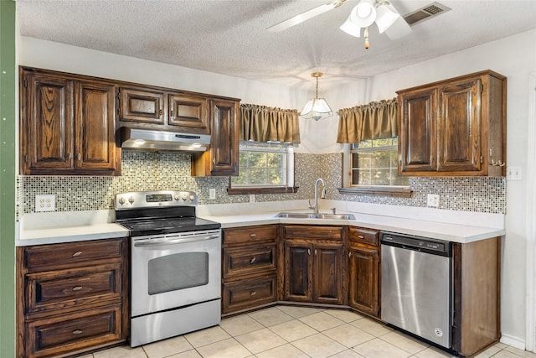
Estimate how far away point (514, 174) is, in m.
2.77
